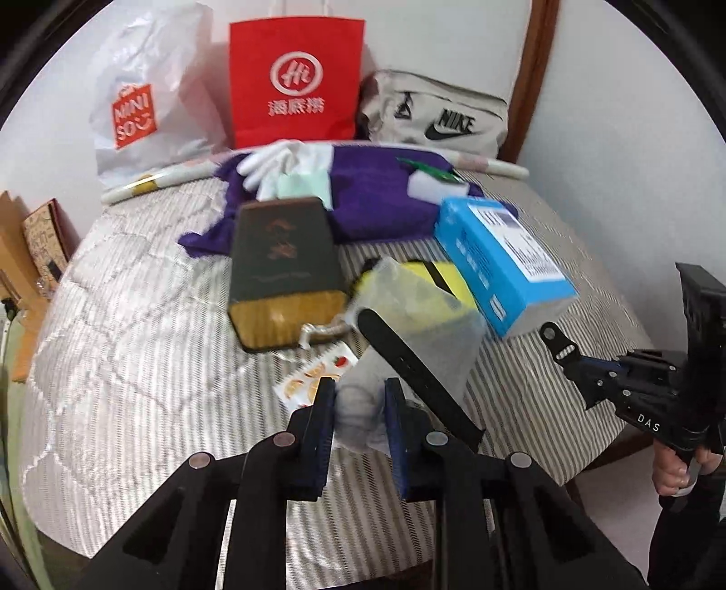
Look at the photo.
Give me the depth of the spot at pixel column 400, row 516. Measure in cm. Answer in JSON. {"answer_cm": 14.6}
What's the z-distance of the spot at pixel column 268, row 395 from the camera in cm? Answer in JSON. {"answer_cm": 18.8}
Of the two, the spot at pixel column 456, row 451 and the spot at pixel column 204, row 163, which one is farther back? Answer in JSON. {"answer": "spot at pixel column 204, row 163"}
